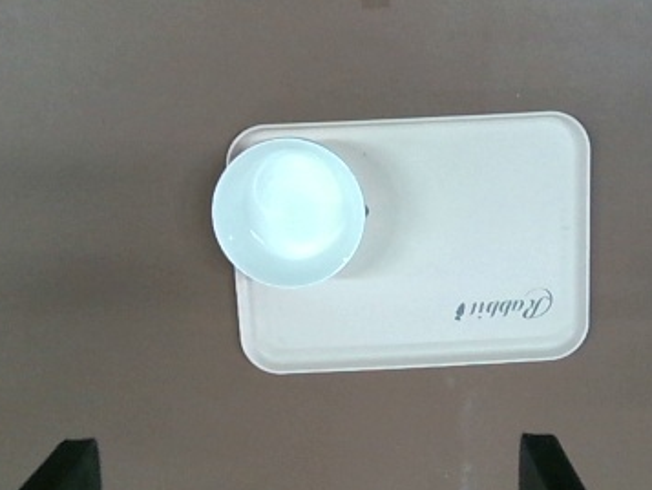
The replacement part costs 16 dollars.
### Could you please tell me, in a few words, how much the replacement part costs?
16 dollars

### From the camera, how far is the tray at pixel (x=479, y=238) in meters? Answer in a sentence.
The camera sees the tray at pixel (x=479, y=238) at a depth of 0.611 m.

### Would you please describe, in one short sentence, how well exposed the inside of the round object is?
The inside of the round object is overexposed, with a bright glare in its middle.

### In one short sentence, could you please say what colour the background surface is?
The background surface is a greyish brown.

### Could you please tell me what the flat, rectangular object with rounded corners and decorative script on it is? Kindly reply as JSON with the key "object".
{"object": "tray"}

